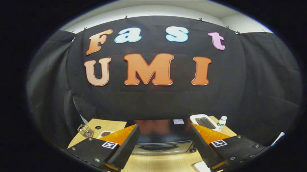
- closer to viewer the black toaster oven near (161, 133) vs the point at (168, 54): black toaster oven near (161, 133)
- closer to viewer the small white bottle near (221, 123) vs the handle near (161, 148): handle
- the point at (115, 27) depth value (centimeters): 61
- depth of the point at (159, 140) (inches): 14
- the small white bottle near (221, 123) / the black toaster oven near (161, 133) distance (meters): 0.40
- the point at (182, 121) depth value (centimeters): 49
